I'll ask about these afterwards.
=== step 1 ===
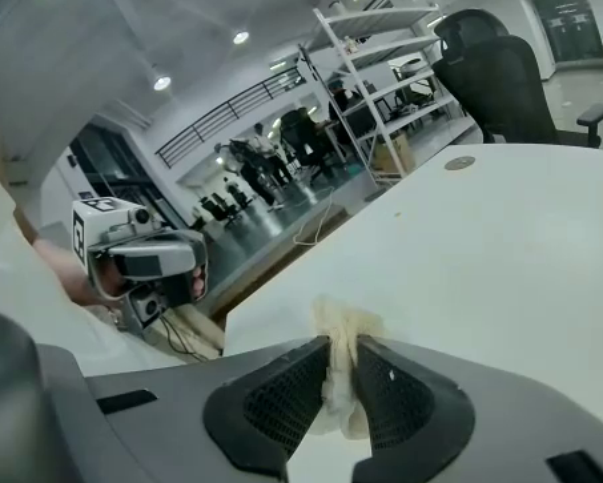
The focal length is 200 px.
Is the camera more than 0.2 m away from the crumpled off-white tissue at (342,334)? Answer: nope
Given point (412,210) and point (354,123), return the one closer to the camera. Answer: point (412,210)
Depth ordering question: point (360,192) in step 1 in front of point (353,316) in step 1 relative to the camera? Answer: nope
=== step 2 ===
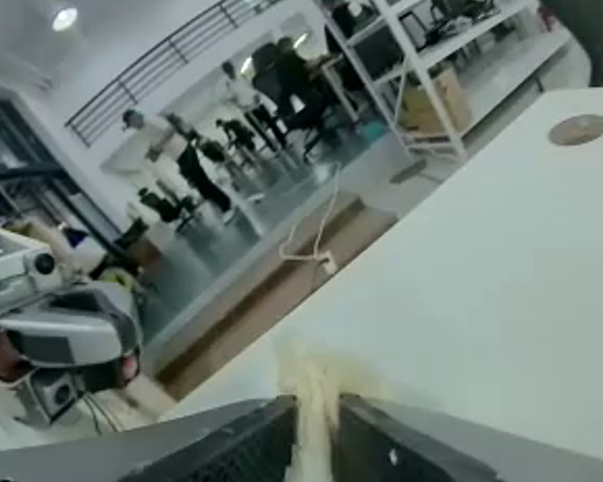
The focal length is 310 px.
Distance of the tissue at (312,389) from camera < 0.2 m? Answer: yep
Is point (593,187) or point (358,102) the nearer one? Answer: point (593,187)
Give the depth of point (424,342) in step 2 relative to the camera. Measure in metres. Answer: 0.19 m
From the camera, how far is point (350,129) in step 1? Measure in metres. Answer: 2.23 m
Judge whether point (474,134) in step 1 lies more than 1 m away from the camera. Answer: yep
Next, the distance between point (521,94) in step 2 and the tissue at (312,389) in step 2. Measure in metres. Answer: 2.77 m
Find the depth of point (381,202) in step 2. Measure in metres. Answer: 2.18 m
